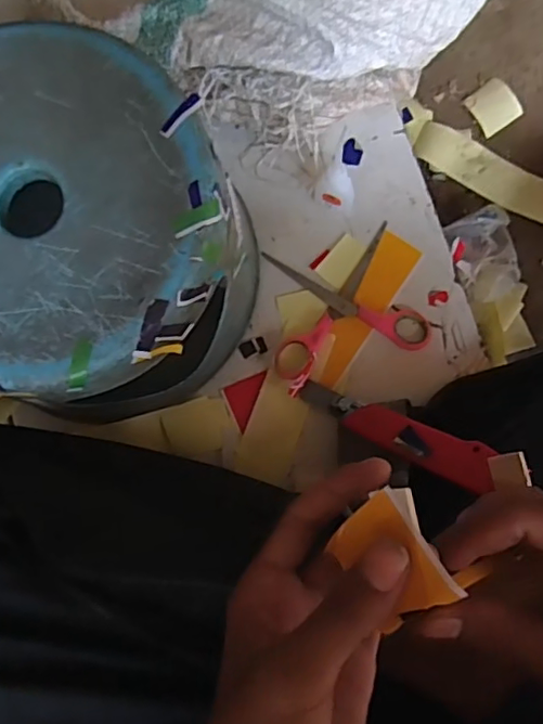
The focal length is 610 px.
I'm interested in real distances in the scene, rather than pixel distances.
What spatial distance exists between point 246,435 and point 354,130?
275 millimetres

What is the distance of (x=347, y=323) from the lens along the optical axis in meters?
0.512

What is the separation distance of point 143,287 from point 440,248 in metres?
0.272

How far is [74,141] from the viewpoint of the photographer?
1.266 ft

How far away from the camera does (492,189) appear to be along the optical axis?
0.637 m

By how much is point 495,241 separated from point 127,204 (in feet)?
1.279

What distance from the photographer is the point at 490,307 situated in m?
0.616

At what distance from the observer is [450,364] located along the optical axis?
50.6 cm

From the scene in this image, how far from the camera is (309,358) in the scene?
0.508 meters

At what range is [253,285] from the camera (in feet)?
1.678

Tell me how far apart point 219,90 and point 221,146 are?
4.7 centimetres

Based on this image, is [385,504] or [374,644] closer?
[385,504]

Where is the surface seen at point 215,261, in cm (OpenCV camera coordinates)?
(-3.5, -5.9, 38.3)

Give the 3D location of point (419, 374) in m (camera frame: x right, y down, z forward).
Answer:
(0.122, 0.014, 0.505)

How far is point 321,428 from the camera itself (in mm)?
495

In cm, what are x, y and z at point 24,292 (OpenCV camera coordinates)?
(-14.8, -3.9, 37.1)

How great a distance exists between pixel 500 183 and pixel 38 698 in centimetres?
60.0

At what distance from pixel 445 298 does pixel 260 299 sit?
15.4 centimetres

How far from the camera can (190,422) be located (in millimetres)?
510
